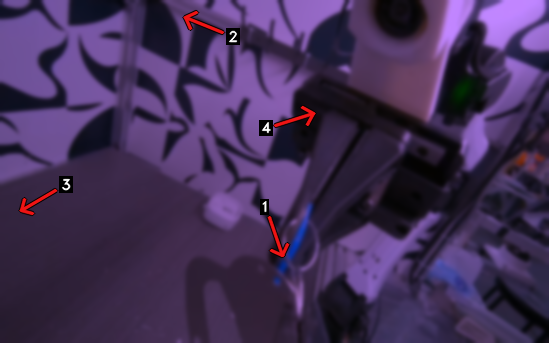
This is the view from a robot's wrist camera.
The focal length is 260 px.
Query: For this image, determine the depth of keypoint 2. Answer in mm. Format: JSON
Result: {"estimate_mm": 724}
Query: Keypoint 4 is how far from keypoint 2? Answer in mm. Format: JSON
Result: {"estimate_mm": 725}
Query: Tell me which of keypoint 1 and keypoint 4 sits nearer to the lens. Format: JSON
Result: {"estimate": "keypoint 1"}
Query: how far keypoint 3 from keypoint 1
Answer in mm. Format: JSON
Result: {"estimate_mm": 682}
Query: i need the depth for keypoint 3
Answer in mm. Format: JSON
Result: {"estimate_mm": 565}
